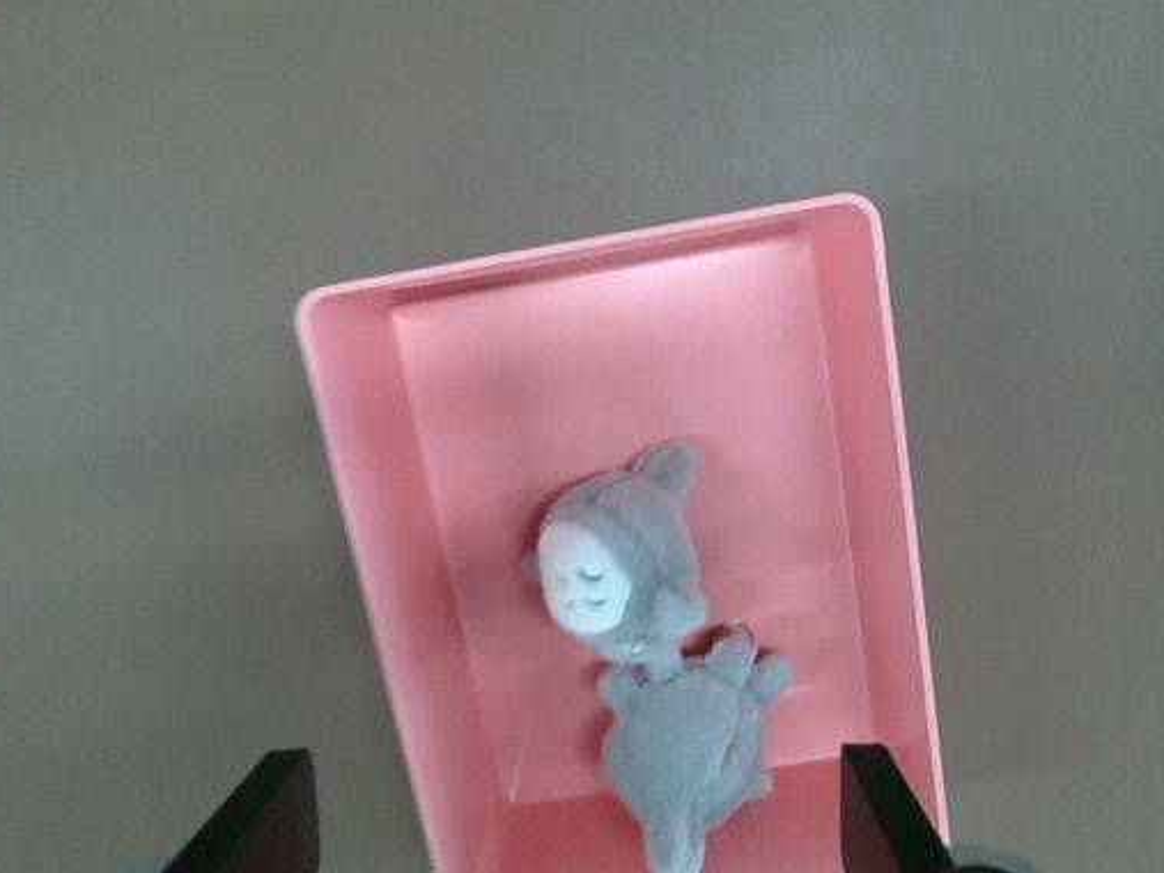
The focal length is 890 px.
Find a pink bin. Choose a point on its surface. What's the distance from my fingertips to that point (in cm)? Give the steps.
Where the fingertips would meet: pixel (578, 761), depth ≈ 16.4 cm
Pink bin: pixel (506, 377), depth ≈ 46.8 cm
Forward = object depth - fingertip depth = 46.8 - 16.4 = 30.4 cm
Right of the fingertips ≈ -5.8 cm
Down from the fingertips ≈ -9.1 cm
Straight-line distance = √(forward² + right² + down²) = √(30.4² + (-5.8)² + (-9.1)²) = 32.3 cm
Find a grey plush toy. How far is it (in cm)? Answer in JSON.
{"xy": [643, 653], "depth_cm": 43.9}
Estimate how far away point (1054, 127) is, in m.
0.439
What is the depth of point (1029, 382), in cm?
46.6
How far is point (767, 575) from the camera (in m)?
0.492
